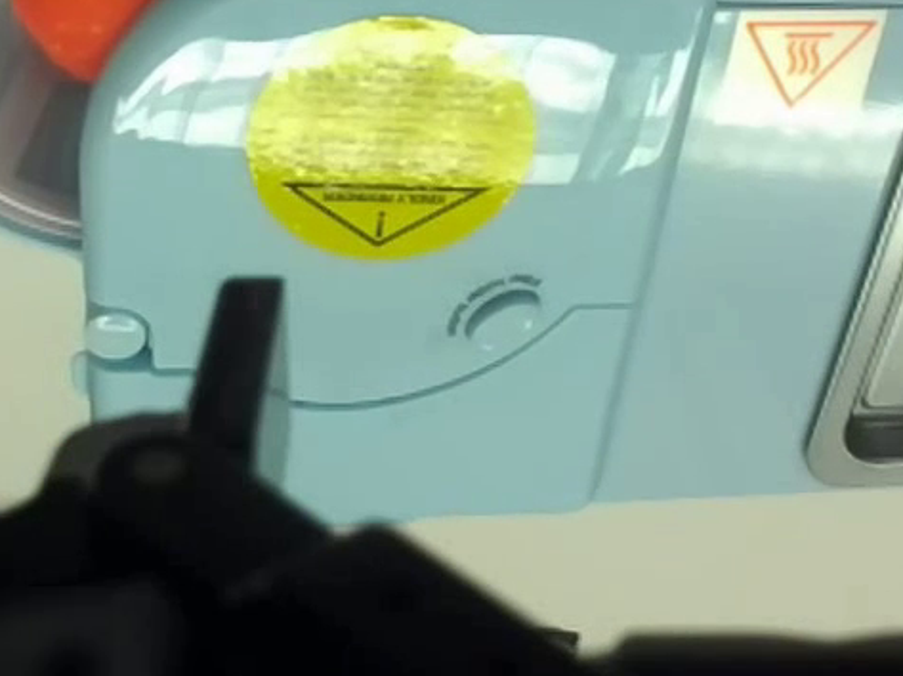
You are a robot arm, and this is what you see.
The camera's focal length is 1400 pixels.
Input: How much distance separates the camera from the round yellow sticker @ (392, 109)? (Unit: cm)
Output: approximately 30.7 cm
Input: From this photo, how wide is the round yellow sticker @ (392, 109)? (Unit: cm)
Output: approximately 6.5 cm
